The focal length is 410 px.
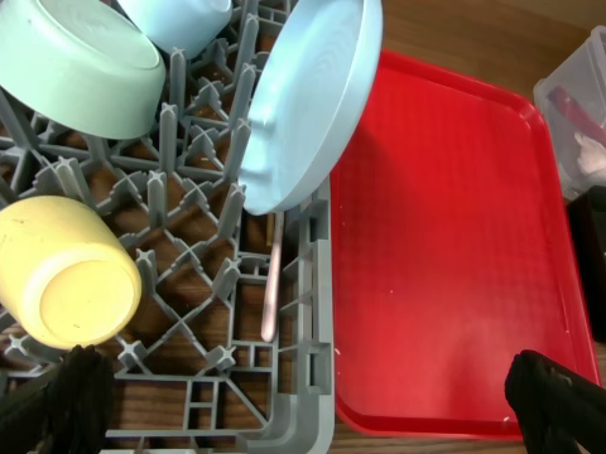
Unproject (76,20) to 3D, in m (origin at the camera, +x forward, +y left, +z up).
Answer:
(0.261, 0.143, 0.131)

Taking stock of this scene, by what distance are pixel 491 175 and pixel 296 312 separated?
31.3cm

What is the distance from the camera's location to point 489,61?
1.825ft

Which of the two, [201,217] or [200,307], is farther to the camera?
[201,217]

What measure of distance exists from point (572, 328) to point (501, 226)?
0.428 feet

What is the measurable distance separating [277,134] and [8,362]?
0.261 m

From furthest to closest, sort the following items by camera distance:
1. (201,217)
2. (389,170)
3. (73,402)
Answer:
(389,170)
(201,217)
(73,402)

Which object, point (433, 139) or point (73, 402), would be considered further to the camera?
point (433, 139)

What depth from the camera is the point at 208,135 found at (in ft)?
1.165

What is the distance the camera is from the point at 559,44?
2.055ft

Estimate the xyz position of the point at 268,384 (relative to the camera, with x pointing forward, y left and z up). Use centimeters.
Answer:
(31.3, 2.6, -12.0)

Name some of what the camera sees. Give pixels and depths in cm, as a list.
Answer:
- upright pale blue plate (312, 102): 32.3 cm
- light green bowl (67, 63): 24.7 cm
- yellow-green cup (58, 273): 19.9 cm

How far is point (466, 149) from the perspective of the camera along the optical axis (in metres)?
0.480

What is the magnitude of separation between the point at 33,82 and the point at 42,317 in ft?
0.469

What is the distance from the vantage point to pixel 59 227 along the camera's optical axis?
22.0 centimetres

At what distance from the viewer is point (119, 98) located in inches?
10.67

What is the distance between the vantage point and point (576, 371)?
41.3cm

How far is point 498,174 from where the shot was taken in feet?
1.581
